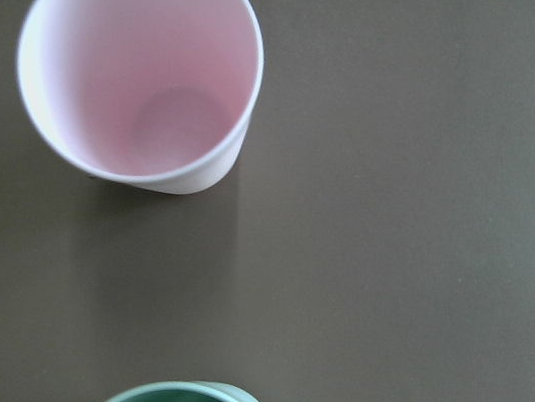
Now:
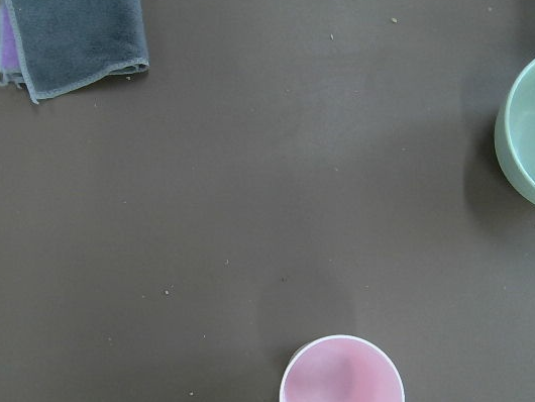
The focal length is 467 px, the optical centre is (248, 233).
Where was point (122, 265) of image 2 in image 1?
out of view
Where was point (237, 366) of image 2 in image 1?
hidden
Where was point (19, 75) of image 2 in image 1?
out of view
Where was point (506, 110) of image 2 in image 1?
out of view
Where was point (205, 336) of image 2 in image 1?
[0, 86]
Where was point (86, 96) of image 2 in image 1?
out of view
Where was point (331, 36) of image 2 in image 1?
out of view
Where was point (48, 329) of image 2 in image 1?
out of view
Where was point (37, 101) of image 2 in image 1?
out of view
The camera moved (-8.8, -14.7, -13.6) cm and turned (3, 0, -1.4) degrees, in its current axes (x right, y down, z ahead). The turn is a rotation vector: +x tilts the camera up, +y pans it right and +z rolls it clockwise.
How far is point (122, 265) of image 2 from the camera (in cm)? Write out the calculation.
Match in image 1: out of view, so can't triangulate
Estimated depth ≈ 38.2 cm
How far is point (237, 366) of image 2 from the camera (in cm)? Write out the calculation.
Match in image 1: hidden, so can't triangulate
Estimated depth ≈ 36.9 cm
